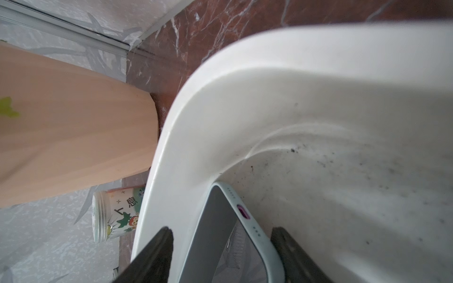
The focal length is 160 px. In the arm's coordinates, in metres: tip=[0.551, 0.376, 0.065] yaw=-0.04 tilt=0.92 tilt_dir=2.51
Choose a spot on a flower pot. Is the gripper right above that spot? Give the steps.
Flower pot: pixel (73, 122)
Going straight down, the gripper lands at: (266, 210)
Error right in the picture ≈ -0.191 m
Error up in the picture ≈ 0.071 m
Picture right, in the arm's axes = (cos(yaw), sin(yaw)) = (cos(-0.04), sin(-0.04)) = (0.999, -0.040)
Picture up, in the arm's axes = (-sin(yaw), cos(yaw)) = (0.040, 0.999)
Move = error right × picture right + error up × picture up = -0.191 × (0.999, -0.040) + 0.071 × (0.040, 0.999) = (-0.188, 0.079) m
Goal = tip + move = (0.551, 0.376) + (-0.188, 0.079) = (0.363, 0.455) m
Length of the move = √((-0.188)² + 0.079²) = 0.204 m
Lined up (within 0.02 m)? 0.204 ≥ 0.02, so no
